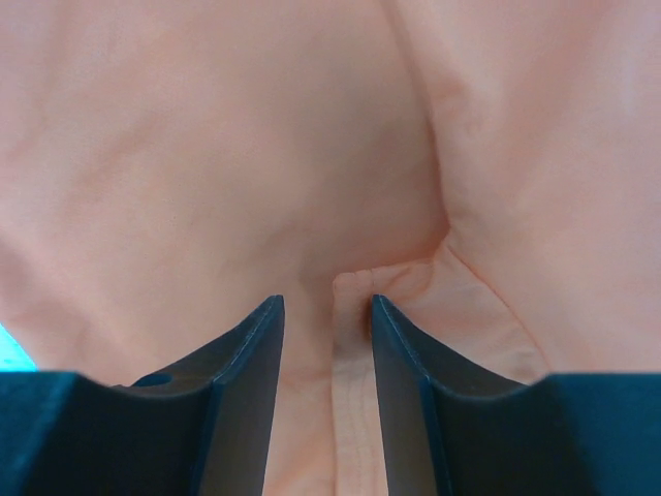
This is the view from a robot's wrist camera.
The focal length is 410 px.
In this image, the depth of pixel (207, 320) is roughly 18.4 cm.
Measured from the camera, the cloth located at (208, 155) is 16.0 cm away.
From the lens, pixel (17, 366) is about 19.9 cm away.
In camera coordinates, pixel (217, 275) has a depth of 17.7 cm.
